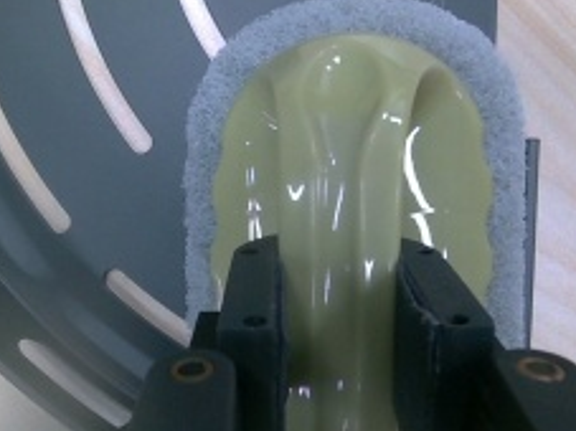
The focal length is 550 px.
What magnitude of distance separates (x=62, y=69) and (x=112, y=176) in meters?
0.04

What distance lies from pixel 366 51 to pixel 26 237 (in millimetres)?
148

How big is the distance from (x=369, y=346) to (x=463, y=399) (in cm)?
1.8

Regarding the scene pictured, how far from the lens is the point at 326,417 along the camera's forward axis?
0.295ft

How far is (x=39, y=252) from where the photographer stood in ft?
0.64

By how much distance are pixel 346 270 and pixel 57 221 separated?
13.8 cm

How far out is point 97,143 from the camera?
194mm

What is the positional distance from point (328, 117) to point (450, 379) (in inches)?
1.82

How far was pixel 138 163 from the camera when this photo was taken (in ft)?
0.64

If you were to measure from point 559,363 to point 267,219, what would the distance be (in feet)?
0.21

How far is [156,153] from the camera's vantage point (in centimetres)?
19.4

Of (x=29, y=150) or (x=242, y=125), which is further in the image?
(x=29, y=150)

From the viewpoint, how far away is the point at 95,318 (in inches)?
7.63

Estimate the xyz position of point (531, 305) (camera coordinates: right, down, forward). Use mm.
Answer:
(84, 31, 190)

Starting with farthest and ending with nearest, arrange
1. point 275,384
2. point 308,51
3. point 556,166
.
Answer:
point 556,166, point 308,51, point 275,384

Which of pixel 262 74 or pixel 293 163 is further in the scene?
pixel 262 74

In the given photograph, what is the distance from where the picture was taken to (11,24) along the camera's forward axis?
195mm

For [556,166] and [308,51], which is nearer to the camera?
[308,51]

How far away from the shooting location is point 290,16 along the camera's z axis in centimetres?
12.8

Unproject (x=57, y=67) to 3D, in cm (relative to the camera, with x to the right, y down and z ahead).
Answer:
(-8.0, -5.1, 19.4)

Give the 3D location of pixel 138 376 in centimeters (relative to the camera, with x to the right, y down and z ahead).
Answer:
(-5.4, 5.8, 19.4)

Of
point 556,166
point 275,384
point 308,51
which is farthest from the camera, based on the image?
point 556,166

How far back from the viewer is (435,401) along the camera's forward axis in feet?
0.25
